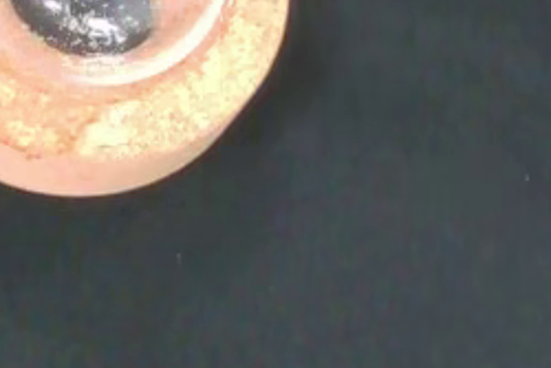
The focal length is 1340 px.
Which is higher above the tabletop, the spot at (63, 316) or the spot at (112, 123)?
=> the spot at (112, 123)
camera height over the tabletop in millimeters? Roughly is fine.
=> 275 mm
